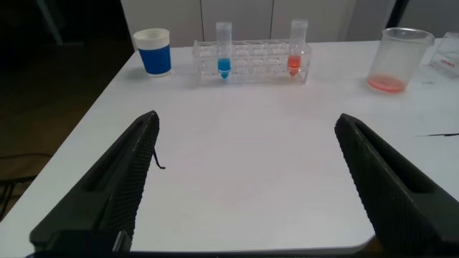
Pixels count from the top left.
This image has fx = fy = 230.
Put a dot at the midpoint of the blue-pigment tube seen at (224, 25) and the blue-and-white paper cup: is the blue-pigment tube to the dot's right or left?

right

To retreat from the blue-and-white paper cup, should a gripper at the image's centre head left or right in the picture?

right

